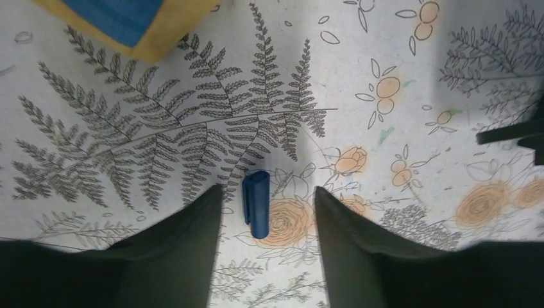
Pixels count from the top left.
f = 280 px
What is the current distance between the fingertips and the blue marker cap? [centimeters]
Roughly 1.3 cm.
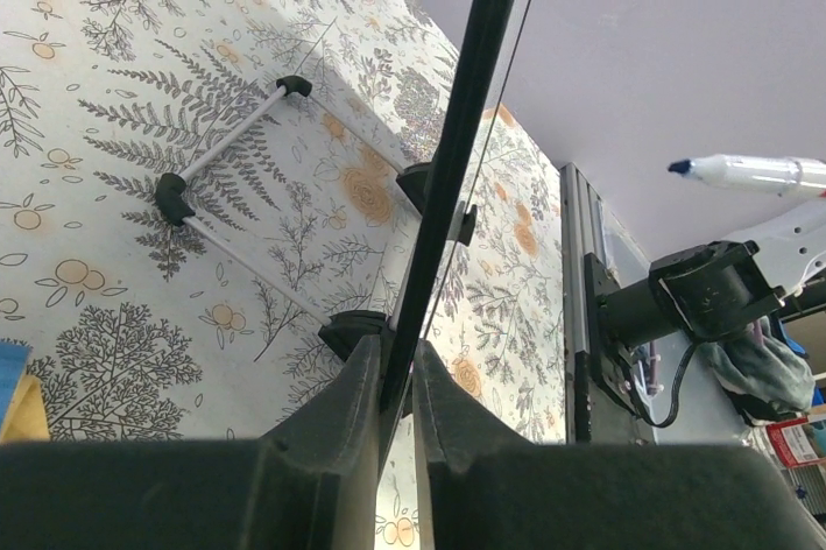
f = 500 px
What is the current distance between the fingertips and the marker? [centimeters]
Roughly 11.0 cm.
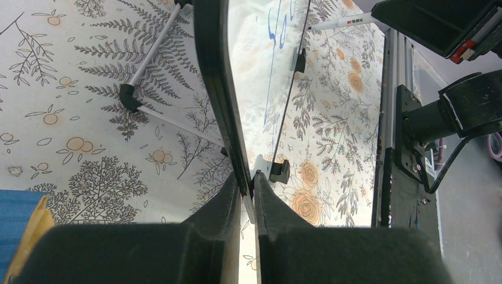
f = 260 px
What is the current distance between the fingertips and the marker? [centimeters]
Roughly 22.4 cm.
